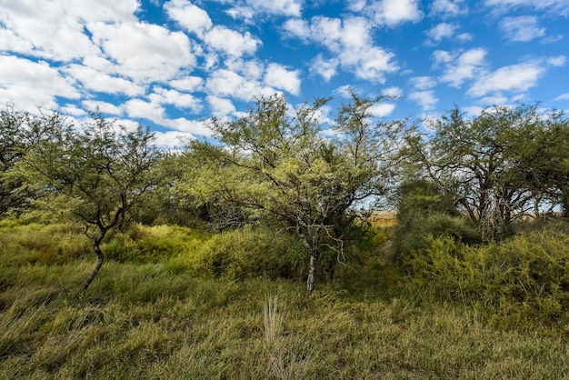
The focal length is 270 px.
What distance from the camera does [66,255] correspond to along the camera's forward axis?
913 cm

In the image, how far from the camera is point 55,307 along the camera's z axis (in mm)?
5227

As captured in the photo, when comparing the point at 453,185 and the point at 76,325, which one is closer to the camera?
the point at 76,325

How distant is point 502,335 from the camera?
185 inches

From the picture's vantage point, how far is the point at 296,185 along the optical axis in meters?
5.94

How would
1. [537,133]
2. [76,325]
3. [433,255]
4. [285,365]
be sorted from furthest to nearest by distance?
[537,133]
[433,255]
[76,325]
[285,365]

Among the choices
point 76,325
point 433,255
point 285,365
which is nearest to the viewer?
point 285,365

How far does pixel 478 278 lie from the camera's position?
5883 millimetres

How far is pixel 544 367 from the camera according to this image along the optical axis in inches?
143

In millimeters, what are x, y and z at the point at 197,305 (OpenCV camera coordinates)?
(-1899, 2535, 5840)

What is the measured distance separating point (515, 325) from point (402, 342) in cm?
256

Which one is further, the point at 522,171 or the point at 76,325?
the point at 522,171

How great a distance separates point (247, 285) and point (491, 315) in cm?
540

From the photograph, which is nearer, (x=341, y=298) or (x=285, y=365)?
(x=285, y=365)

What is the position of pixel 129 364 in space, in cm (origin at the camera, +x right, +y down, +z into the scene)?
(-206, 232, 355)

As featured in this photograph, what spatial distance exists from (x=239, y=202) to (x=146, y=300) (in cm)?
305

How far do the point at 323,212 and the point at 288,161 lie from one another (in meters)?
1.52

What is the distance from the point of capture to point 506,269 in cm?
567

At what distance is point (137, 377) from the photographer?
3.27 metres

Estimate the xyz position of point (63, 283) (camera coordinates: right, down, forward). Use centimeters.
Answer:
(-539, 227, 650)

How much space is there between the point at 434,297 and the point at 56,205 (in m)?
8.43

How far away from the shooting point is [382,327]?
4836mm

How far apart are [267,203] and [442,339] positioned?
13.6ft
